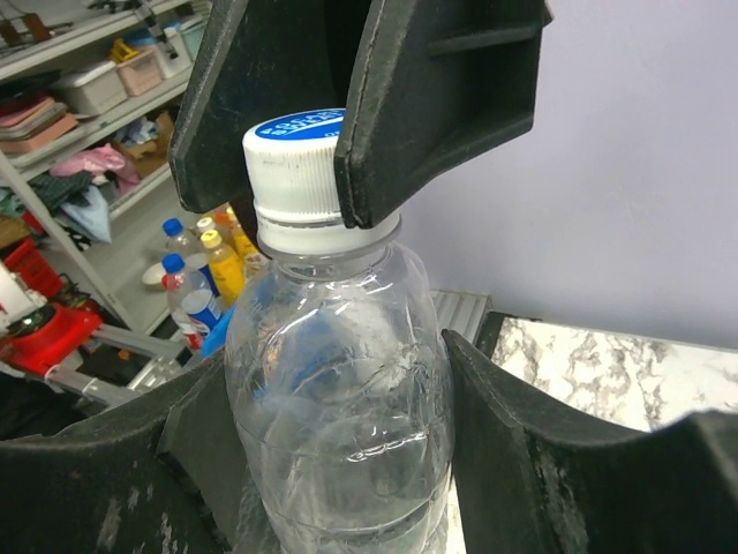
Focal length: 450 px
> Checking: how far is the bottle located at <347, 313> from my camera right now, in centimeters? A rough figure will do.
Around 9 centimeters.
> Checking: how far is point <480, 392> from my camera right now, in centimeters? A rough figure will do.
Around 9 centimeters.
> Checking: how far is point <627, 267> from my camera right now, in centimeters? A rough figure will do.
Around 65 centimeters.
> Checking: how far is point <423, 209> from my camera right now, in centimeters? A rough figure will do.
Around 73 centimeters.
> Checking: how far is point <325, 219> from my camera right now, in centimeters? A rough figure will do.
Around 9 centimeters.
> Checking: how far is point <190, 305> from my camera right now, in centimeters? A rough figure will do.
Around 75 centimeters.
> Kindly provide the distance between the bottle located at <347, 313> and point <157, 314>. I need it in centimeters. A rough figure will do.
Around 241 centimeters.
